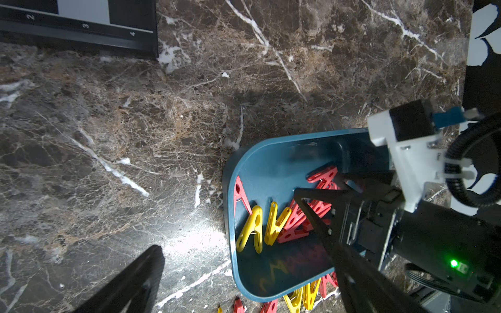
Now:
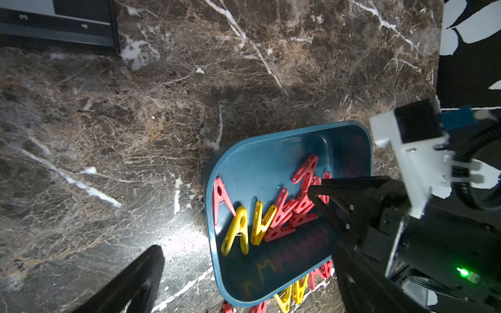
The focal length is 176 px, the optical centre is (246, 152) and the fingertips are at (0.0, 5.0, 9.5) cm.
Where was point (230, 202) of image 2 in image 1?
[247, 201]
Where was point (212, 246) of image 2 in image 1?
[232, 240]
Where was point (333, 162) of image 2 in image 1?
[349, 169]
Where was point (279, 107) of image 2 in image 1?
[297, 112]
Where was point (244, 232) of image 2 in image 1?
[259, 231]
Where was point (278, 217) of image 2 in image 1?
[292, 219]
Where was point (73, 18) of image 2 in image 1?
[124, 27]
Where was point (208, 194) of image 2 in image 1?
[230, 191]
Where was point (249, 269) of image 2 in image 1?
[262, 267]
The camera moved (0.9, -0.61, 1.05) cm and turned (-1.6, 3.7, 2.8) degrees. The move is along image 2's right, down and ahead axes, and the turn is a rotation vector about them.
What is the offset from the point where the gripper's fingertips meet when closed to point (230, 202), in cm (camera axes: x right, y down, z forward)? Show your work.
Match in image 1: (247, 201)
Lens distortion: small
With the camera's turn undone = (247, 201) rotated by (1.6, -3.7, -2.8) degrees = (238, 196)
Parallax in x = 238 - 230 = 8 px, too small to triangulate
Depth by eye ≈ 21.9 cm
Right of the camera ≈ -1.9 cm
Down from the camera ≈ 5.9 cm
From the fingertips = (right, down, depth) - fingertips = (-1.9, 5.9, 21.9) - (0.0, 5.0, 9.5) = (-1.9, 0.9, 12.4) cm
Is that point where the fingertips would close? no
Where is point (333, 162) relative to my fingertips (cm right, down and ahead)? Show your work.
Match in image 1: (349, 169)
Lens distortion: small
With the camera's turn undone = (349, 169) rotated by (1.6, -3.7, -2.8) degrees = (335, 159)
Parallax in y = 159 - 162 = -3 px, too small to triangulate
Depth by eye ≈ 30.3 cm
Right of the camera = (x - centre x) × depth / focal length = (333 - 246) × 30.3 / 176 = 15.0 cm
Down from the camera = (y - centre y) × depth / focal length = (162 - 152) × 30.3 / 176 = 1.7 cm
From the fingertips = (right, down, depth) - fingertips = (15.0, 1.7, 30.3) - (0.0, 5.0, 9.5) = (15.0, -3.3, 20.8) cm
Is that point where the fingertips would close? no
